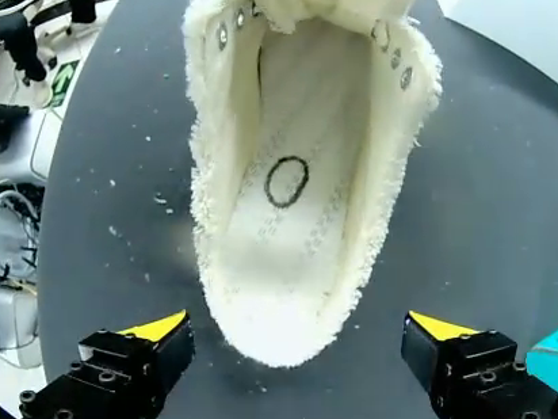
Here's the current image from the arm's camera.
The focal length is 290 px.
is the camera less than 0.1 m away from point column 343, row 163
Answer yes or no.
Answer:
no
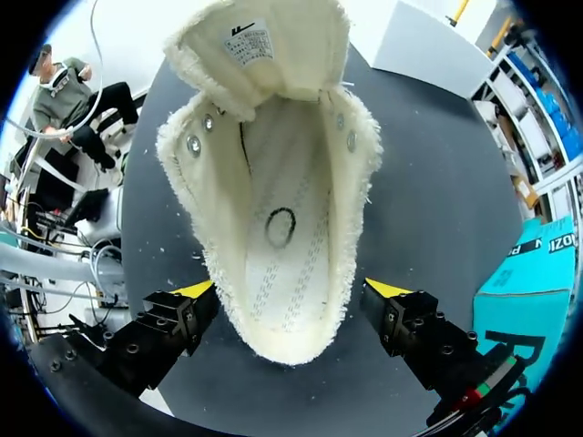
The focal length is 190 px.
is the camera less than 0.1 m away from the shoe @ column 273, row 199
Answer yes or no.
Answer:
no
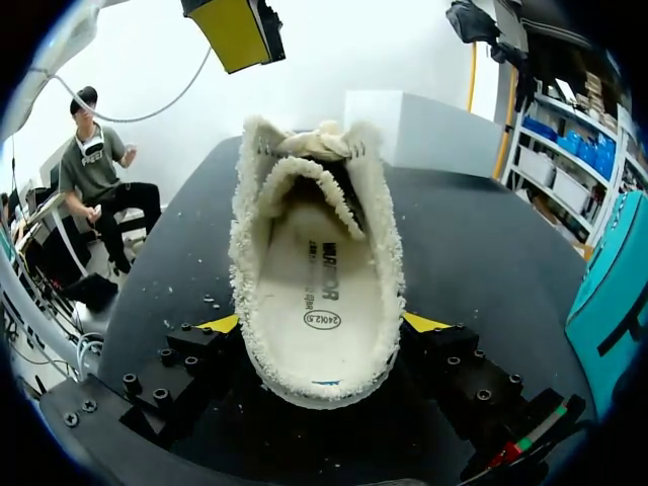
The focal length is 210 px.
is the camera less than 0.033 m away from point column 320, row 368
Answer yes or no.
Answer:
no
